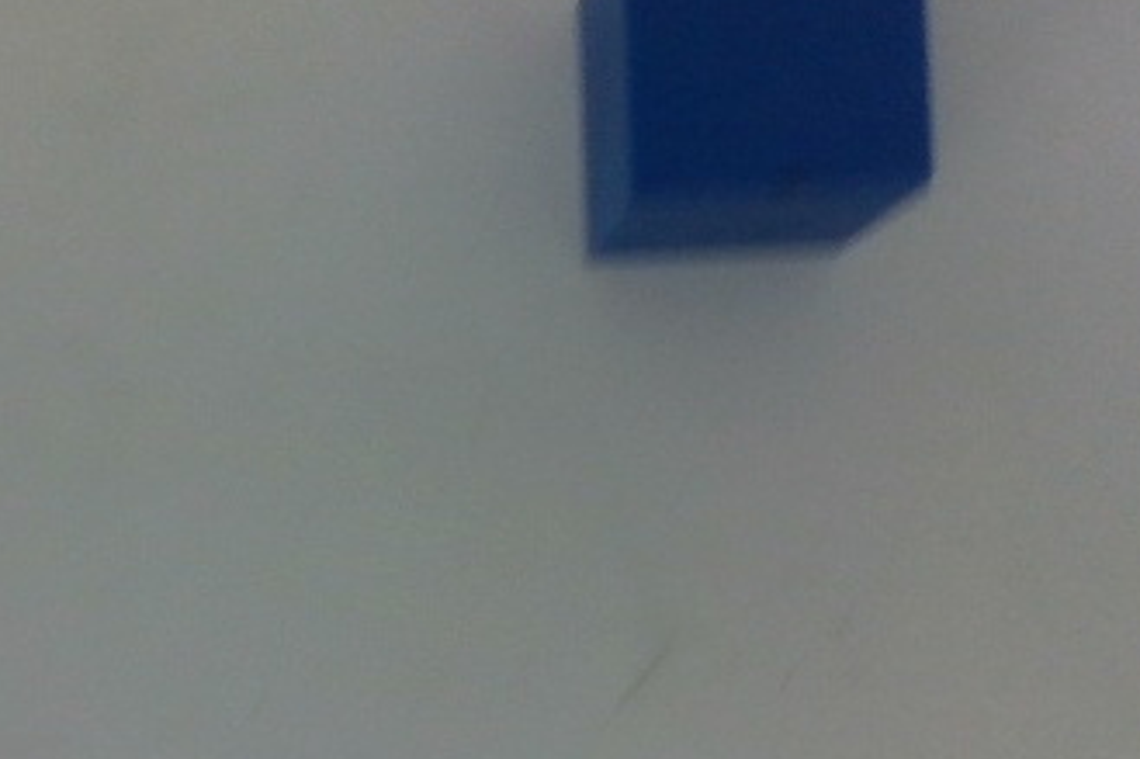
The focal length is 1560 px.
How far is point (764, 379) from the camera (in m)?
0.308
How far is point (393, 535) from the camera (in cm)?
30.9
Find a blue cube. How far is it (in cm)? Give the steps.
Location: (750, 19)
Opposite edges: (585, 79), (928, 66)
Size in the image = √((928 − 585)² + (79 − 66)²) = 343 px
Physical size ≈ 5.9 cm
Distance from the camera = focal length × physical size / size in the image = 1560 × 5.9 / 343 = 26.8 cm
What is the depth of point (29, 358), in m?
0.309
